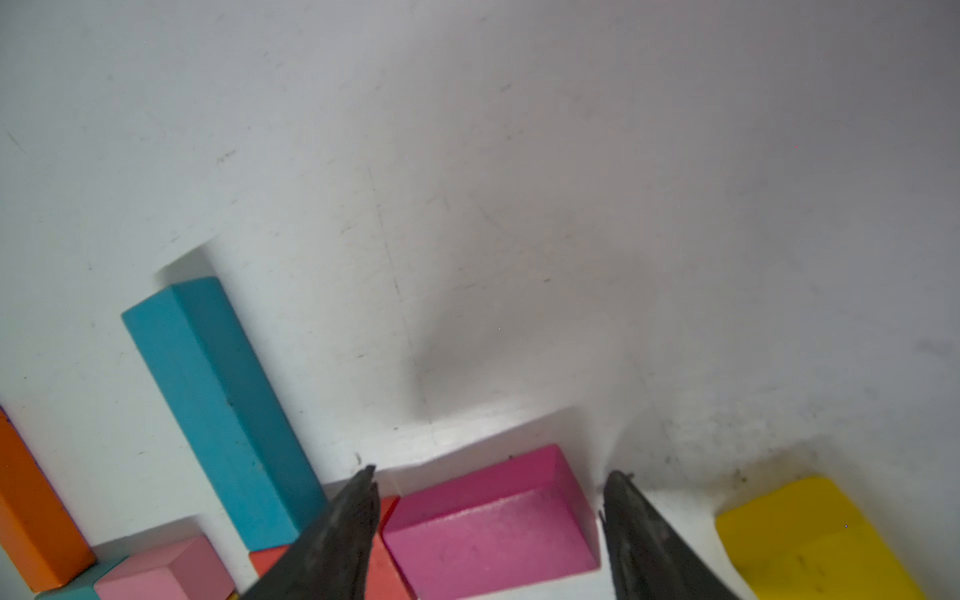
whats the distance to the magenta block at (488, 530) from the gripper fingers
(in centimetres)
~1.0cm
